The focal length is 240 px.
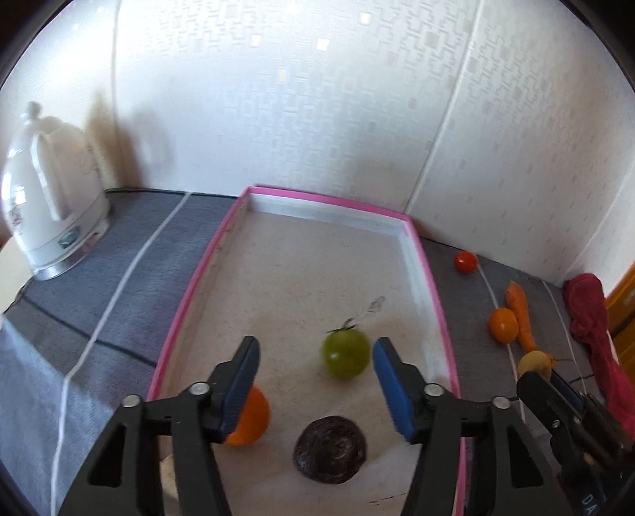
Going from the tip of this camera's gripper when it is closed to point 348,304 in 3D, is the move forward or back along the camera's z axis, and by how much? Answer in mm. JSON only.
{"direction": "forward", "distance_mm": 72}

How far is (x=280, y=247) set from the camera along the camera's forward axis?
0.233 metres

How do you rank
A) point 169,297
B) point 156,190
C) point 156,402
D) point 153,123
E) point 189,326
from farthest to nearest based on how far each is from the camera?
point 156,190, point 153,123, point 169,297, point 189,326, point 156,402

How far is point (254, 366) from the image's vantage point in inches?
4.01

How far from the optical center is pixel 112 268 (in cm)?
18.1

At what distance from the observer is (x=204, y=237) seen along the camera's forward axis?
226 mm

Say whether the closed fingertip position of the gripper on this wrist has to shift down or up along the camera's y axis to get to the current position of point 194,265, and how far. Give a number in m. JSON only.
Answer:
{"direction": "up", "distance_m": 0.045}

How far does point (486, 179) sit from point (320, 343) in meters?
0.257

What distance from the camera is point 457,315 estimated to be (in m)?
0.215

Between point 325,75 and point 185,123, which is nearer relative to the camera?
point 325,75

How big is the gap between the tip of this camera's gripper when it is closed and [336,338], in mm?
26

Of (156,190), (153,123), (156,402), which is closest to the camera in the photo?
(156,402)

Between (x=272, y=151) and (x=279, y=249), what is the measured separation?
0.107 metres

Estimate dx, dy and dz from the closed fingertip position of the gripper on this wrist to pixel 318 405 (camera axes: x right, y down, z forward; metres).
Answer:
(0.002, 0.048, 0.013)

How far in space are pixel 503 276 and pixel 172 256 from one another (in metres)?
0.415

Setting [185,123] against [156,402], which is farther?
[185,123]

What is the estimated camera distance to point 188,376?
0.138 metres

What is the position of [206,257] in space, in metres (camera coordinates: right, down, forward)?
(-0.083, -0.015, 0.172)

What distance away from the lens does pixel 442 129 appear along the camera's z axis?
0.618 feet

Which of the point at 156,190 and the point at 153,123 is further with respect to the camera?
the point at 156,190

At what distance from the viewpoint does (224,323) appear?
170mm

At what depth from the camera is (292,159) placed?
0.237 m

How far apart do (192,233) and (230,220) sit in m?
0.051

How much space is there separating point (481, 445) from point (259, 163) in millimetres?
287

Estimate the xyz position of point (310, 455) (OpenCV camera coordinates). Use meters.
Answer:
(-0.003, 0.094, 0.104)

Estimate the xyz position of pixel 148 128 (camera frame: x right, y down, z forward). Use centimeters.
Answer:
(-20.4, -18.1, 20.2)

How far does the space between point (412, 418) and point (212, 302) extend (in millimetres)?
163
